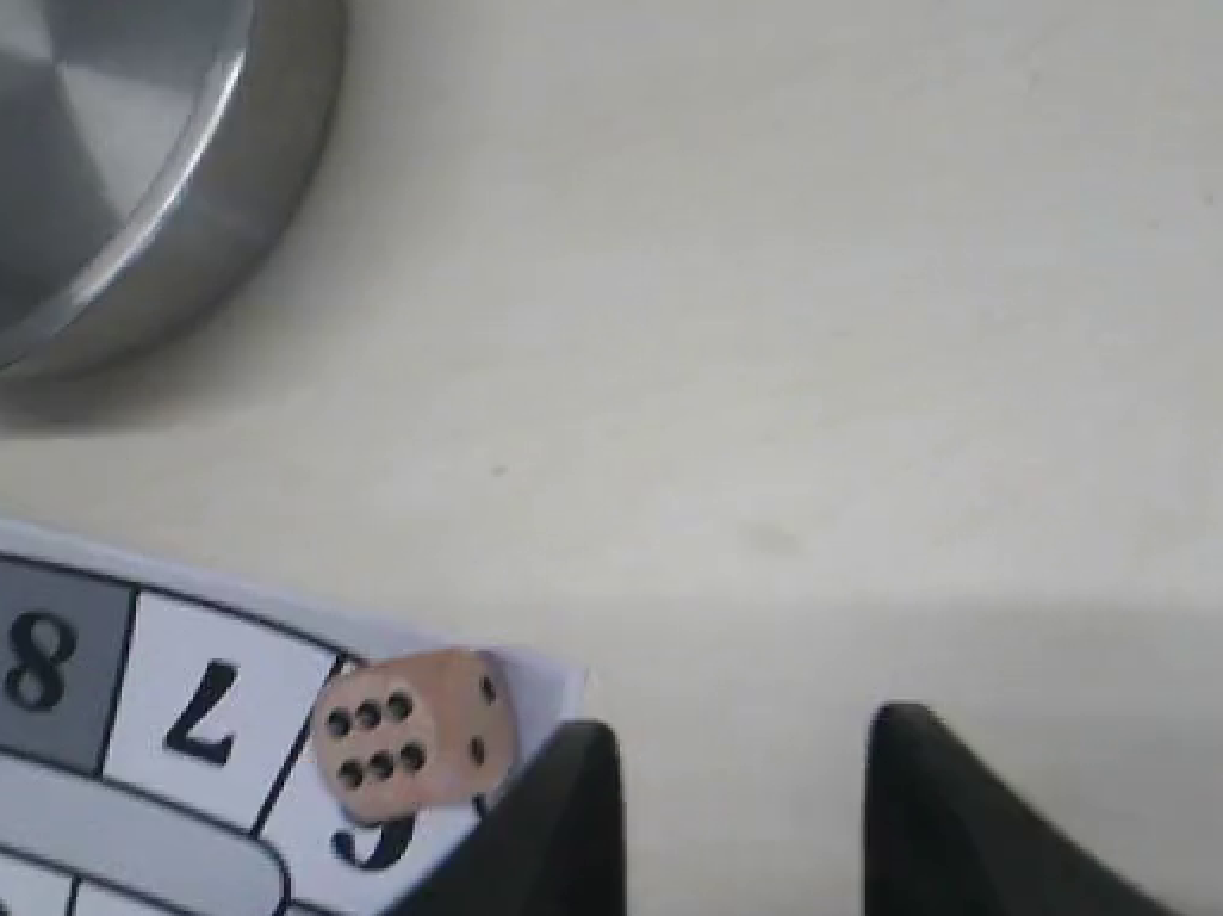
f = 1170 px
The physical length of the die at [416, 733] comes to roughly thirty-eight millimetres.
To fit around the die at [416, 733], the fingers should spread twenty-seven millimetres.
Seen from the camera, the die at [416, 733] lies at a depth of two hundred seventeen millimetres.
